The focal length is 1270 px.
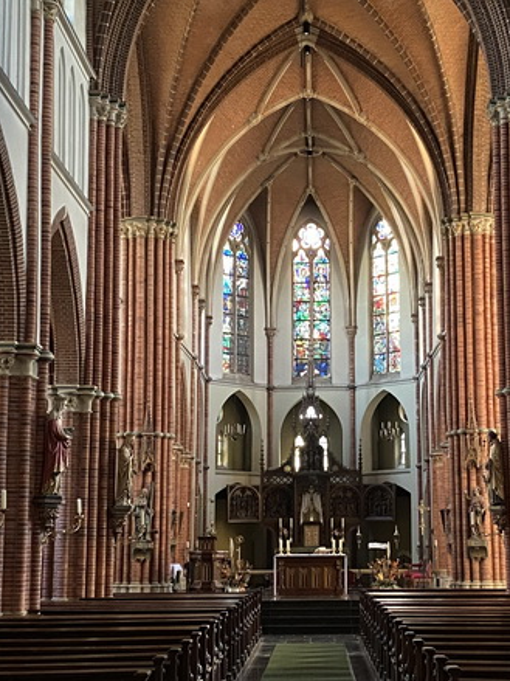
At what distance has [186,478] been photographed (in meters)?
44.5

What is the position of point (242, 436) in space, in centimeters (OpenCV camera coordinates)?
(-52, 412, 5420)

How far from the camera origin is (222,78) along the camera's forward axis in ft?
126

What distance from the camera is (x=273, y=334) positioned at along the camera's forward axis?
5475cm

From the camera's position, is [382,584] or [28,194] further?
[382,584]

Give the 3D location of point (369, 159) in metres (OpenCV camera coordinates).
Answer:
(4.26, -6.71, 47.05)

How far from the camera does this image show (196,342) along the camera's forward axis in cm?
4798

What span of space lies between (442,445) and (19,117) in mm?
21476

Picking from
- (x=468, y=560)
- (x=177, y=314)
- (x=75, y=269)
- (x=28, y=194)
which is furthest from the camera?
(x=177, y=314)

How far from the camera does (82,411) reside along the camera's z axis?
26.2 meters

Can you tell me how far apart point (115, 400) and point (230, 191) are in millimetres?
22103

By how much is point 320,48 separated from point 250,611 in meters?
20.1

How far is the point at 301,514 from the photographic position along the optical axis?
48502 millimetres

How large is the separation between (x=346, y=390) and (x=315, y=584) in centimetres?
1804

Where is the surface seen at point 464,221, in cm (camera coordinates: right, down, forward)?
(607, -346, 3667)

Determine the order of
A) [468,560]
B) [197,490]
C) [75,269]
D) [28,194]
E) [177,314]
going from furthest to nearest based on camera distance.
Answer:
[197,490]
[177,314]
[468,560]
[75,269]
[28,194]

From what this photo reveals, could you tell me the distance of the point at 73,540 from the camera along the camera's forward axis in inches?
1014

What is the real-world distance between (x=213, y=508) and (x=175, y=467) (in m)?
11.6

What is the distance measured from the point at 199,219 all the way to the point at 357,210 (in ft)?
31.6

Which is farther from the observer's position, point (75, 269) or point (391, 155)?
point (391, 155)

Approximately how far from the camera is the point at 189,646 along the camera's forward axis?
1302 centimetres

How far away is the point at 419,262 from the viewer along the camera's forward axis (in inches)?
1859

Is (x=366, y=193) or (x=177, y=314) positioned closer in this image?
(x=177, y=314)
